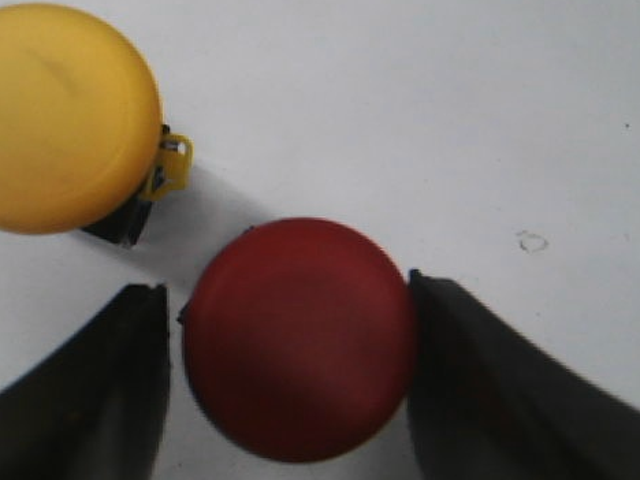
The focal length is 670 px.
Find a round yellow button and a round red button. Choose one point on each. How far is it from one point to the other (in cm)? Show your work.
Round yellow button: pixel (38, 116), depth ≈ 10.6 cm
Round red button: pixel (298, 338), depth ≈ 10.5 cm
Offset across the image ≈ 5.4 cm
Depth offset = 10.6 - 10.5 = 0.1 cm
Straight-line distance = sqrt(offset across the image^2 + depth offset^2) = sqrt(5.4^2 + 0.1^2) = 5.4 cm
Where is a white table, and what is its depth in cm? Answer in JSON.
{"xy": [420, 38], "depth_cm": 20.1}
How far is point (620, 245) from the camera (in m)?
0.20
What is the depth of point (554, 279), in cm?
19.5
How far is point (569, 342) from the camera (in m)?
0.19
